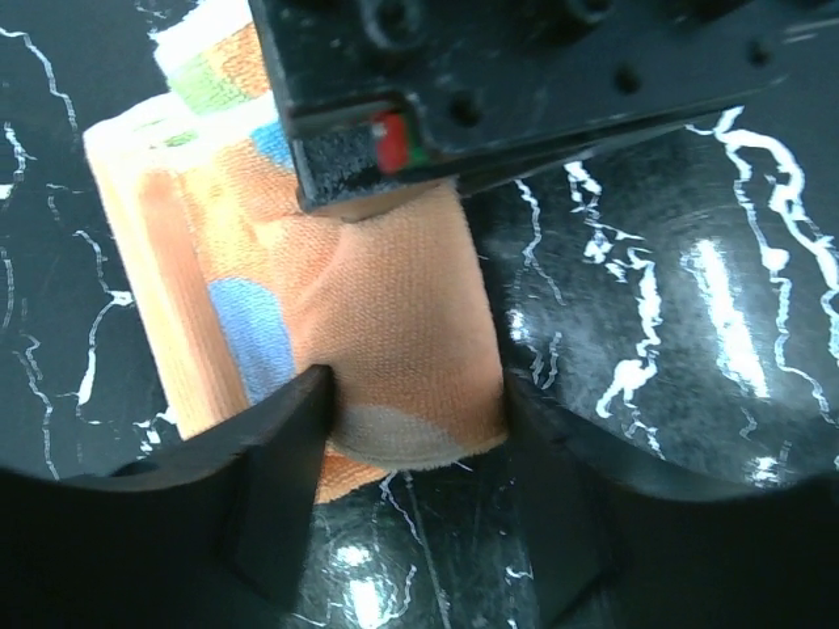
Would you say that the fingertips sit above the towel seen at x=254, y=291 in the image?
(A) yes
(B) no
B
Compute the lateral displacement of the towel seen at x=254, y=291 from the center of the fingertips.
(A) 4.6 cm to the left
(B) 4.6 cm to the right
A
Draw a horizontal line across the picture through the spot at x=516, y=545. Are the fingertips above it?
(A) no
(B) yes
B
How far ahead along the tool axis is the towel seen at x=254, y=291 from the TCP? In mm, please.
19 mm.
